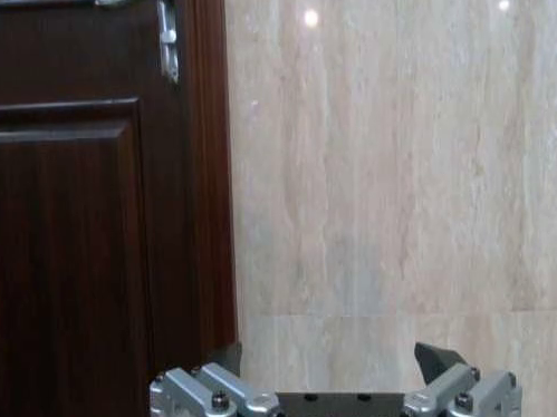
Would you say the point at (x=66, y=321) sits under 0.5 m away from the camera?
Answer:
No.
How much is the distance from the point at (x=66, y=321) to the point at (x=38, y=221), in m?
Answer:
Approx. 0.145 m.
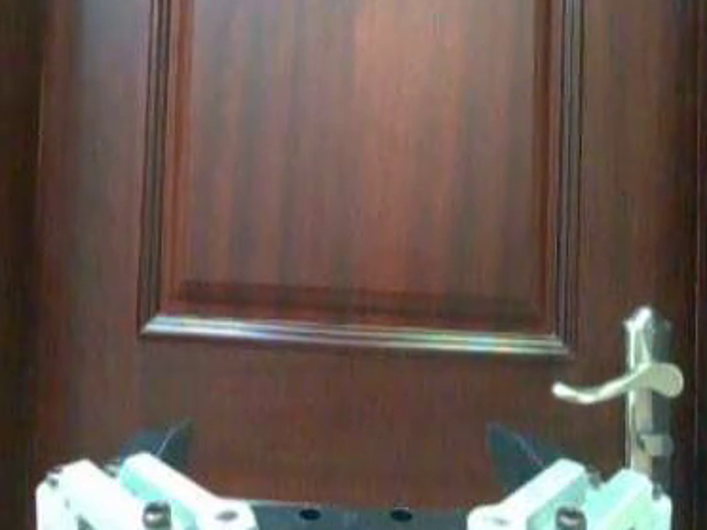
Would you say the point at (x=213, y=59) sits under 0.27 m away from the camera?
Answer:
No.
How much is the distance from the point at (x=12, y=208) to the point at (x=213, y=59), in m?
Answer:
Approx. 0.227 m.
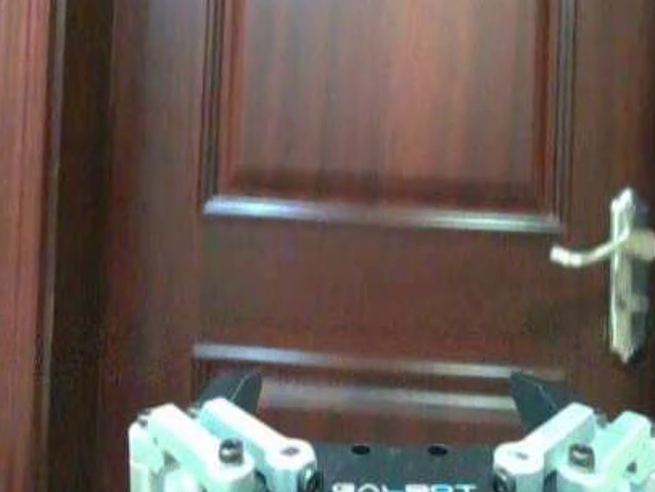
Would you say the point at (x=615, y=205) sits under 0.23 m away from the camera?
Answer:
No.
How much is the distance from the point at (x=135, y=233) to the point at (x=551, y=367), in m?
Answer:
Approx. 0.504 m.
